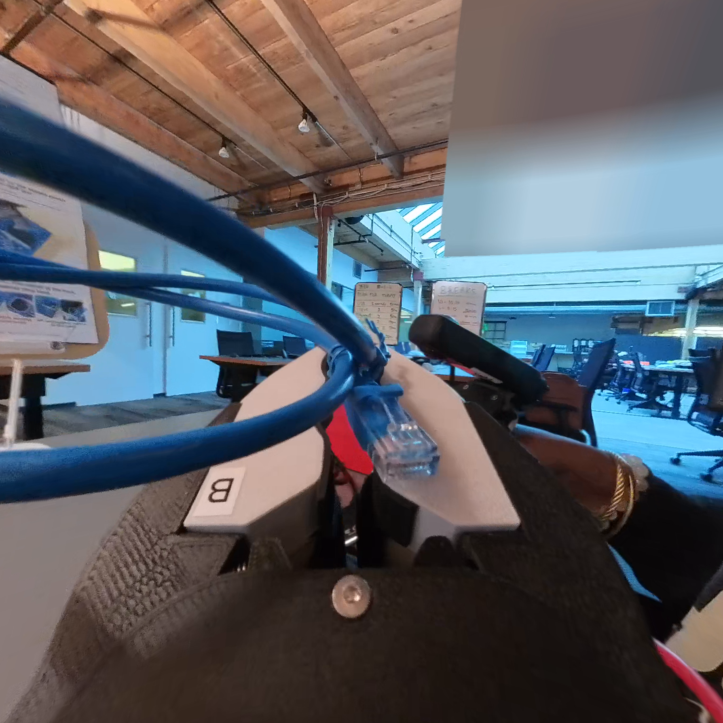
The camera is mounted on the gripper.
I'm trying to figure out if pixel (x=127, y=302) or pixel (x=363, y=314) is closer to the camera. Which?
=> Pixel (x=363, y=314).
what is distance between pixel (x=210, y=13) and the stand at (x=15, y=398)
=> 363.0cm.
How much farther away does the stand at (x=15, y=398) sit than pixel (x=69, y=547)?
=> 17.9cm.
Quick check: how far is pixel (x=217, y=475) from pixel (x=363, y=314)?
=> 167.7cm.
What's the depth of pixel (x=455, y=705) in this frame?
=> 3.8cm.
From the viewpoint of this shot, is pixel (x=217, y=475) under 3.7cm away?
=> No.
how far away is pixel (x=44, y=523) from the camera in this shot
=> 29.0cm.
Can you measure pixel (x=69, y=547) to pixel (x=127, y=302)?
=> 512.3cm.
